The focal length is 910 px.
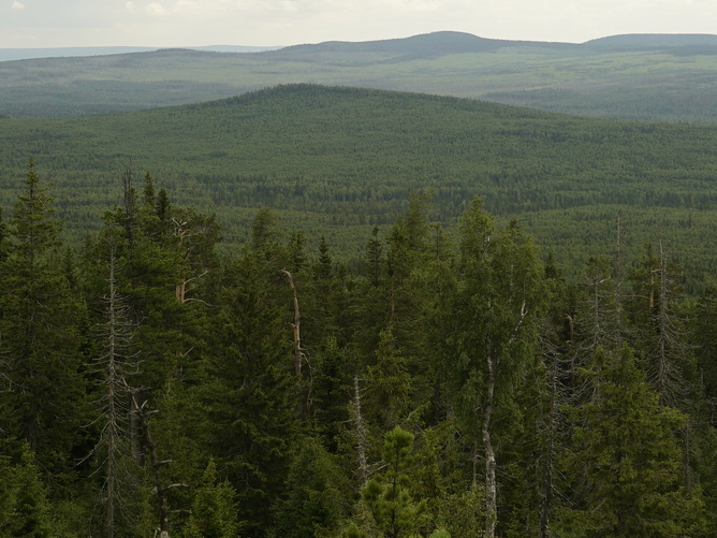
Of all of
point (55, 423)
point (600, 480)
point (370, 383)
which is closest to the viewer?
point (600, 480)

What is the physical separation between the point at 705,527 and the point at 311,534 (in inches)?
509

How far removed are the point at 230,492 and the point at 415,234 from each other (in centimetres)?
1781

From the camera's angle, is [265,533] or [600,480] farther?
[265,533]

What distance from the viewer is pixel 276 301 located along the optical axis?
132ft

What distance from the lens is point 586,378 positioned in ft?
121

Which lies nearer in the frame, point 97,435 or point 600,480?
point 600,480

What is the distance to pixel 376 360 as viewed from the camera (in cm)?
4181

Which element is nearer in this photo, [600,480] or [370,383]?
[600,480]

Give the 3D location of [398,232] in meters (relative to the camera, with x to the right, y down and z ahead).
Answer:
(1.85, -1.76, 42.00)

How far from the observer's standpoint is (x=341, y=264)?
169 ft

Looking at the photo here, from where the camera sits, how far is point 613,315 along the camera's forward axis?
44.7m

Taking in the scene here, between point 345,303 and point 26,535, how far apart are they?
20323 mm

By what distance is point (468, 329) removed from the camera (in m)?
30.8

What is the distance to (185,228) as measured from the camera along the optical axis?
1945 inches

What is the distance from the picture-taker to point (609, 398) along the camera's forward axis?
84.9 feet

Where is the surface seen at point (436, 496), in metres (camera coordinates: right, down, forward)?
(1.86, 5.37, 22.69)

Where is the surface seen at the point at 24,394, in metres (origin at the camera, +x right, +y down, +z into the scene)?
(-13.76, 5.05, 38.22)

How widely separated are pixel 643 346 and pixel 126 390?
88.2 feet

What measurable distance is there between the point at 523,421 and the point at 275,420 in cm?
926

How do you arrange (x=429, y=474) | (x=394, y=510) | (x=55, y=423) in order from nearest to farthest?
1. (x=394, y=510)
2. (x=429, y=474)
3. (x=55, y=423)

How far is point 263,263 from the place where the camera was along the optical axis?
44.8 metres

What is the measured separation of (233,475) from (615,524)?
14694 mm
